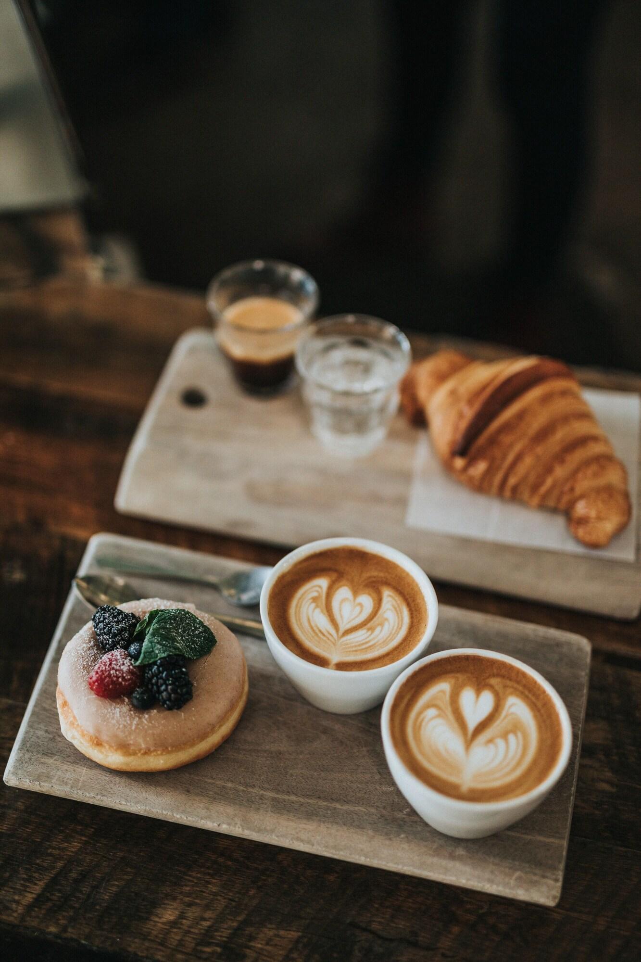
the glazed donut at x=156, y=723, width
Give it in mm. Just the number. 90
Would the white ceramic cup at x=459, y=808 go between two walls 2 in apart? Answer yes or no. no
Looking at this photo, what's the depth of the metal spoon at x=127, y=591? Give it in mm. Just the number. 697
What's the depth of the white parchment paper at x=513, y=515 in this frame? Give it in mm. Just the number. 760
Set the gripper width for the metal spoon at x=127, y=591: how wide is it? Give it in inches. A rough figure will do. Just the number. 1
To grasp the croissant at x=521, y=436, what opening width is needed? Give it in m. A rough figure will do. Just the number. 0.09
